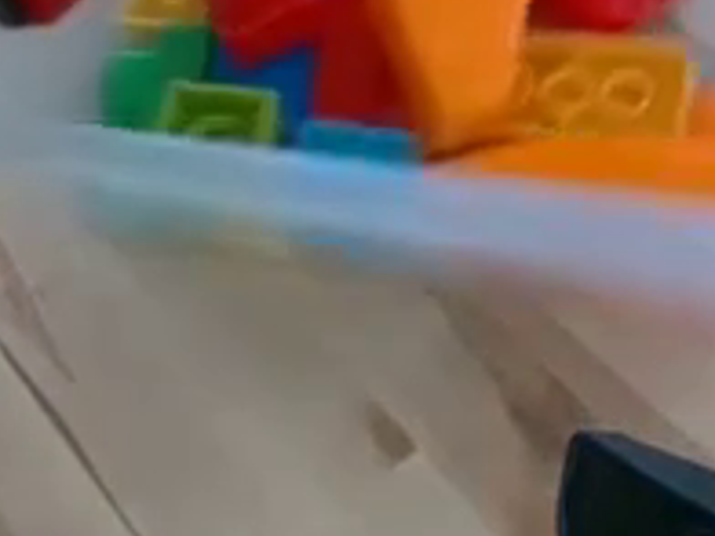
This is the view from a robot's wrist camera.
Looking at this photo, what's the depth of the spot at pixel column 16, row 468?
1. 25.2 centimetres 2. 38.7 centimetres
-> 2
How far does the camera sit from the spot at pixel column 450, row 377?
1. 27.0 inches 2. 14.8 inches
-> 2
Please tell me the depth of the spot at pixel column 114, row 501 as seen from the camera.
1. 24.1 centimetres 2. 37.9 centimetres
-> 2
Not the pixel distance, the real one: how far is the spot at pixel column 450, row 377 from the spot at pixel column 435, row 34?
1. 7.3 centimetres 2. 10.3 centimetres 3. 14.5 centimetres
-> 2
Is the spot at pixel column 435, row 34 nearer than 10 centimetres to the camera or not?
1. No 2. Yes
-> 1
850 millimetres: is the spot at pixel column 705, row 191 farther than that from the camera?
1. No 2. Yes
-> 1
